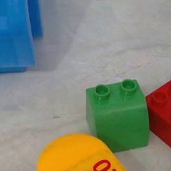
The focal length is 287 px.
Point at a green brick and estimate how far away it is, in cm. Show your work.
Position in the image: (116, 116)
Edge pixels: (111, 83), (124, 150)
Span in pixels = √((124 - 111)² + (150 - 83)²) = 68 px
Actual span ≈ 4.1 cm
Depth = focal length × actual span / span in pixels = 287 × 4.1 / 68 = 17.3 cm
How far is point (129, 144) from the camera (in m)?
0.174
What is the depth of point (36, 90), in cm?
21.7
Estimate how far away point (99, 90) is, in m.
0.170
